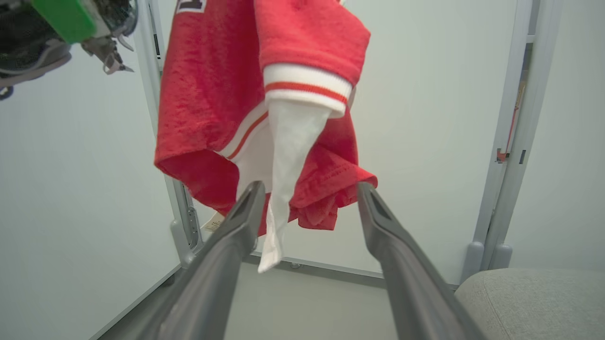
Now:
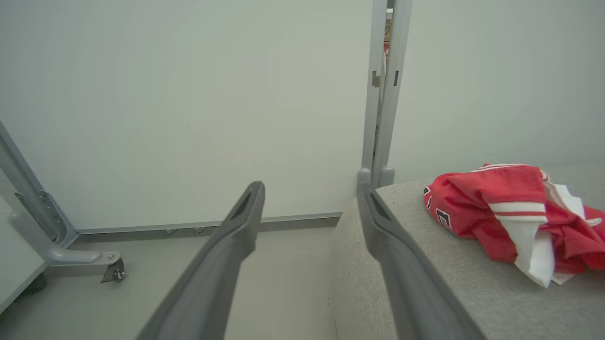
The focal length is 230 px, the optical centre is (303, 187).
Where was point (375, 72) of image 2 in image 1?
[500, 150]
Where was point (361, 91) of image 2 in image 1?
[482, 166]
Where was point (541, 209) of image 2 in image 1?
out of view
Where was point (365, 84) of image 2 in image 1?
[487, 159]
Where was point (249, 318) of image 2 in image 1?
out of view
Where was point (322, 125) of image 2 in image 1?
[435, 192]
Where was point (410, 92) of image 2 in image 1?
[538, 172]
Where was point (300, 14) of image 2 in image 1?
[430, 99]
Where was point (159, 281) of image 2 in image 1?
[257, 305]
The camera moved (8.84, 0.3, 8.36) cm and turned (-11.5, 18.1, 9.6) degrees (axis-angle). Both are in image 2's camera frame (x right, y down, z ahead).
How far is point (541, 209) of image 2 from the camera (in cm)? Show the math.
Match in image 1: out of view, so can't triangulate
Estimated depth: about 17.5 cm
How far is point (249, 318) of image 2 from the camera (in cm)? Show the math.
Match in image 1: out of view, so can't triangulate
Estimated depth: about 57.7 cm
